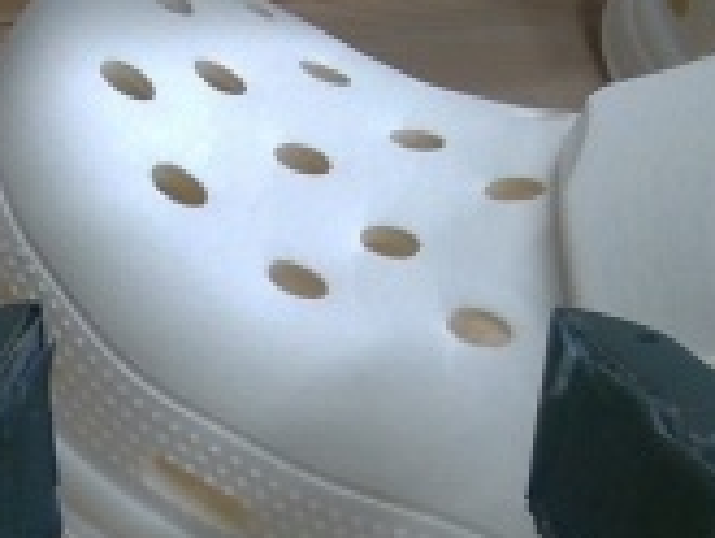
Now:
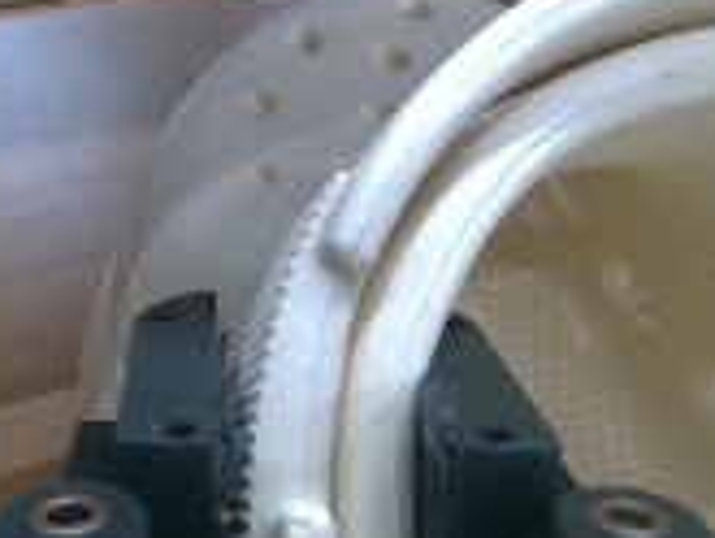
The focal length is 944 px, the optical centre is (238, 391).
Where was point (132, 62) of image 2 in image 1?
out of view
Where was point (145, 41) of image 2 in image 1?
out of view
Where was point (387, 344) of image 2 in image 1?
out of view
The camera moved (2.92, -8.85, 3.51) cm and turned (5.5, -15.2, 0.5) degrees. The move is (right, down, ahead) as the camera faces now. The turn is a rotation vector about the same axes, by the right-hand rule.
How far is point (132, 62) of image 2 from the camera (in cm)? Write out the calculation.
In image 1: out of view, so can't triangulate
Depth ≈ 33.2 cm
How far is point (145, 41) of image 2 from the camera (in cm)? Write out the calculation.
In image 1: out of view, so can't triangulate
Depth ≈ 34.2 cm
